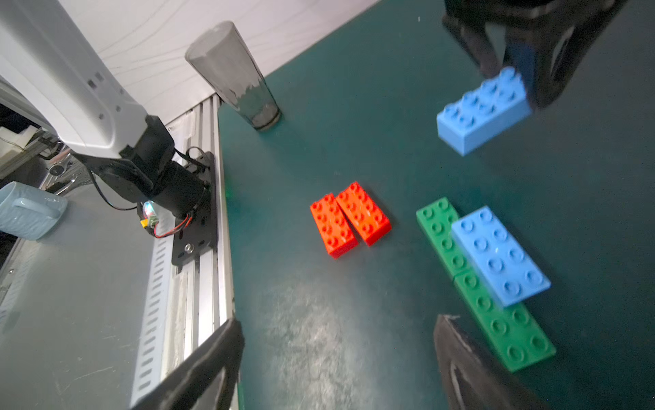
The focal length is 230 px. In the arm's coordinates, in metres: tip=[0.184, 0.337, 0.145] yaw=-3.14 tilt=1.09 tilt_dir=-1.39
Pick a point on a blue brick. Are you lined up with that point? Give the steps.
Blue brick: pixel (500, 255)
Where the gripper would land if lowered straight down: (378, 354)
Error right in the image ≈ 0.104 m
Error up in the image ≈ 0.057 m
Image right, in the arm's axes = (cos(yaw), sin(yaw)) = (cos(-3.14), sin(-3.14)) = (-1.000, -0.002)
Image up, in the arm's axes = (-sin(yaw), cos(yaw)) = (0.002, -1.000)
Move = error right × image right + error up × image up = 0.104 × (-1.000, -0.002) + 0.057 × (0.002, -1.000) = (-0.104, -0.057) m
Target = tip + move = (0.184, 0.337) + (-0.104, -0.057) = (0.080, 0.280) m
Distance to move = √((-0.104)² + (-0.057)²) = 0.119 m
Lined up (within 0.02 m)? 0.119 ≥ 0.02, so no
